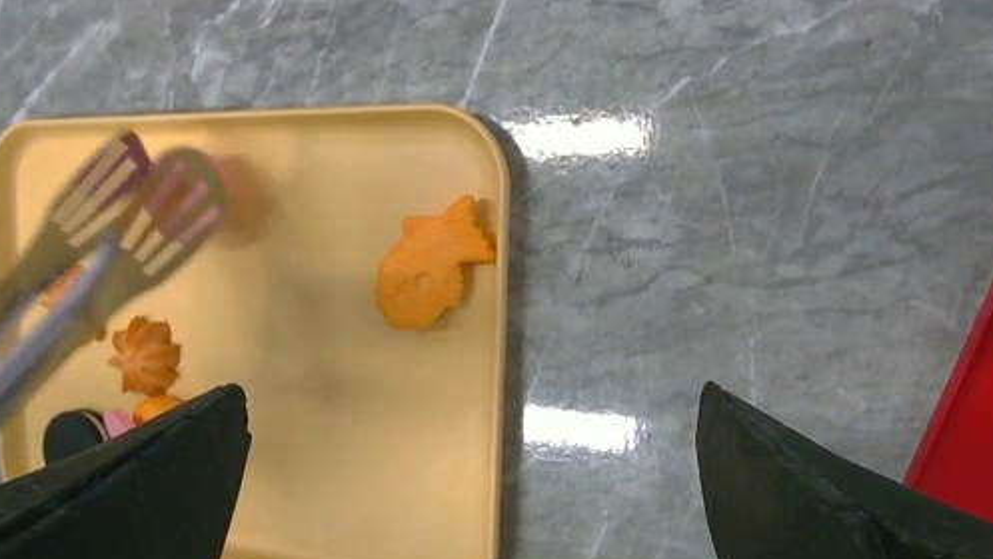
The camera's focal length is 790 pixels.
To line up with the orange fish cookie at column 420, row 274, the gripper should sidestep left.
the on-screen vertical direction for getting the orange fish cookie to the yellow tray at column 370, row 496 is down
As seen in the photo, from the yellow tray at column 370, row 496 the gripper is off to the right.
